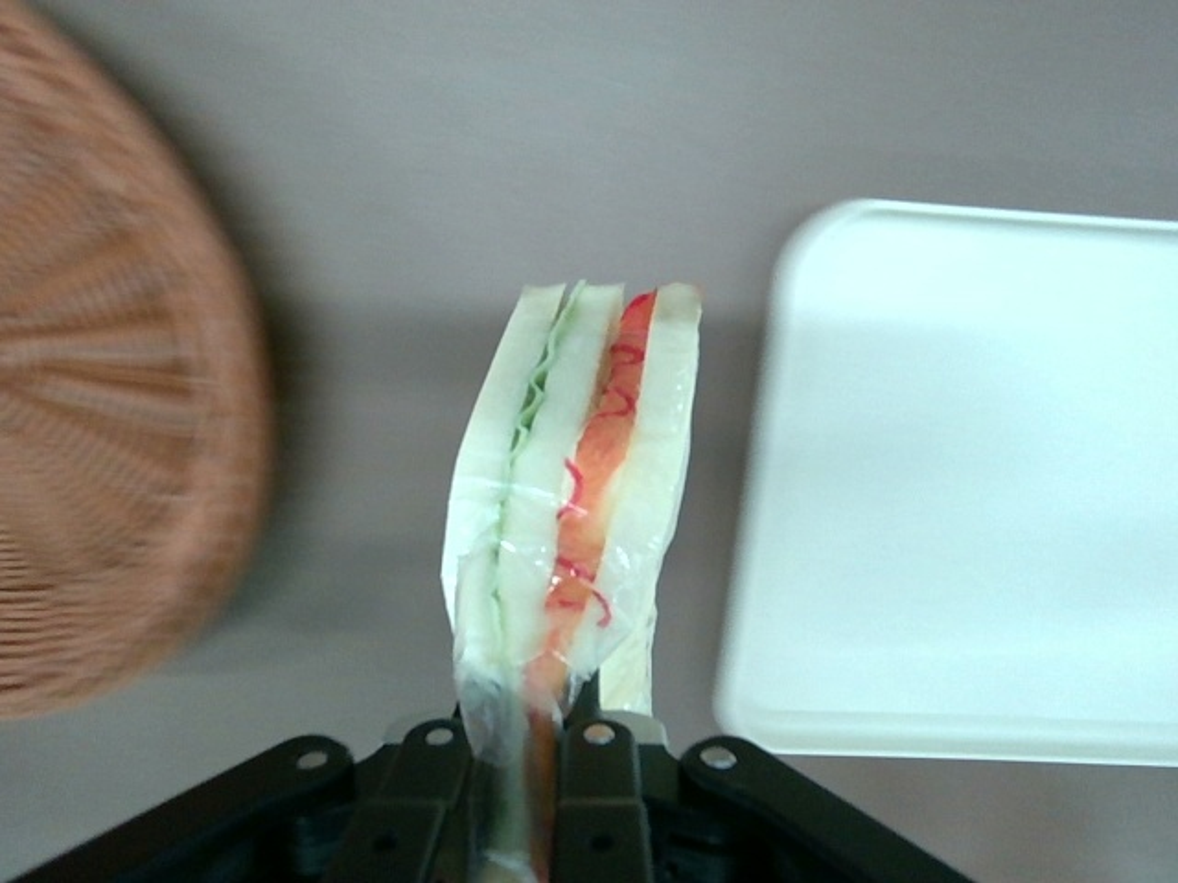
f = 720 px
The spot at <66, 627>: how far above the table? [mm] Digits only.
32
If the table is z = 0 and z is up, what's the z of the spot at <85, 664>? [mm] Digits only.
46
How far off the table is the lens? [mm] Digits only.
300
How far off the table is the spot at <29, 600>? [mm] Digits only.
21
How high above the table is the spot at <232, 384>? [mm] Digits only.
55
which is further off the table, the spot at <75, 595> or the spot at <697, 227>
spot at <75, 595>
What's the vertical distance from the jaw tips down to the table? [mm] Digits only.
162
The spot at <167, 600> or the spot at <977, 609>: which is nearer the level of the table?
spot at <977, 609>
